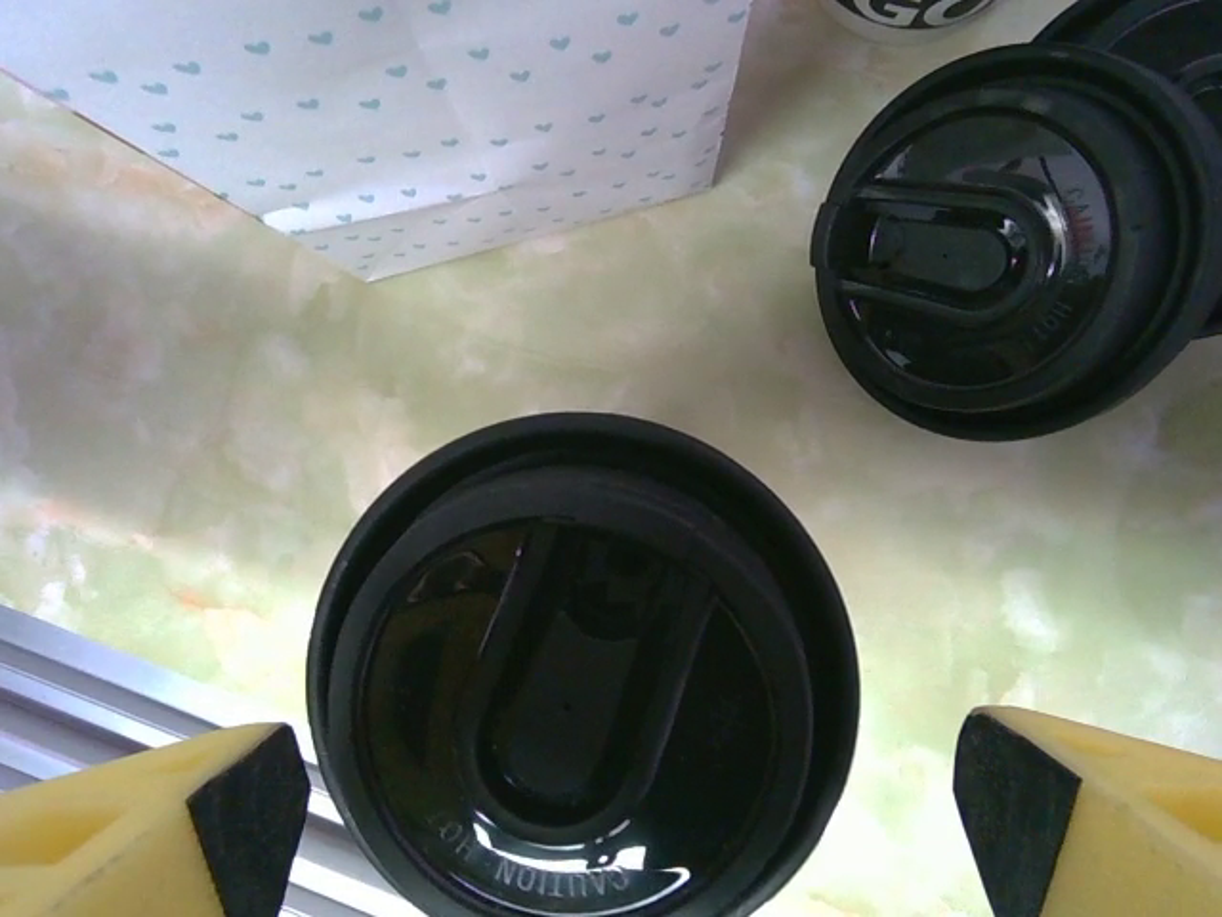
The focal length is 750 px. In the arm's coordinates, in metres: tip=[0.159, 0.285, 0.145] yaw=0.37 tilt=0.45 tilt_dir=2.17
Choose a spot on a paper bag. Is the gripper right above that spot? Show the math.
Paper bag: at (405, 134)
Where the gripper would land: (637, 726)
Gap right in the picture ≈ -0.046 m
Gap up in the picture ≈ 0.100 m
Picture right, in the arm's axes = (cos(yaw), sin(yaw)) = (cos(0.37), sin(0.37)) = (0.932, 0.362)
Picture up, in the arm's axes = (-sin(yaw), cos(yaw)) = (-0.362, 0.932)
Move = gap right × picture right + gap up × picture up = -0.046 × (0.932, 0.362) + 0.100 × (-0.362, 0.932) = (-0.079, 0.077) m
Target = tip + move = (0.159, 0.285) + (-0.079, 0.077) = (0.080, 0.362) m
Length of the move = √((-0.079)² + 0.077²) = 0.110 m
Lined up (within 0.02 m)? 0.110 ≥ 0.02, so no
